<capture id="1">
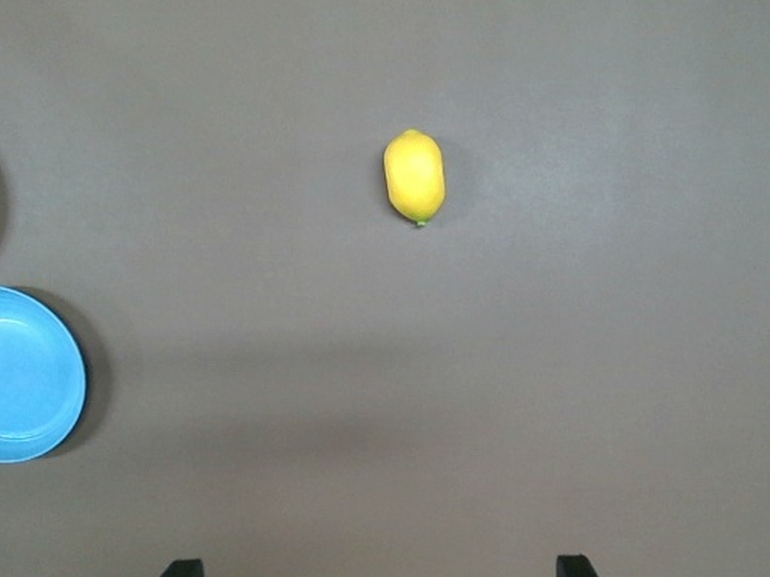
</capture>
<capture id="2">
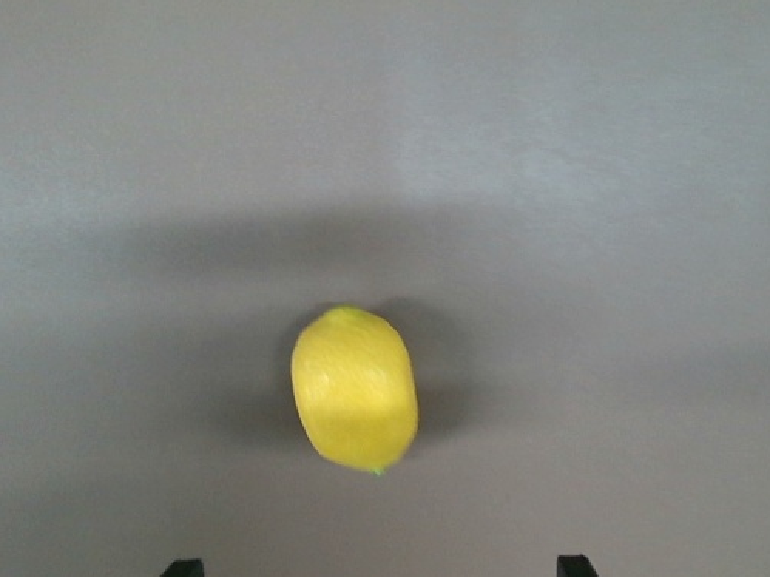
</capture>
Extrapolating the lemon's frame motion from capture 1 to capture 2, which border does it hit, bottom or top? bottom
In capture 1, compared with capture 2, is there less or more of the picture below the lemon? more
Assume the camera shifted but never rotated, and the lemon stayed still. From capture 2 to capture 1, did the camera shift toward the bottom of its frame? yes
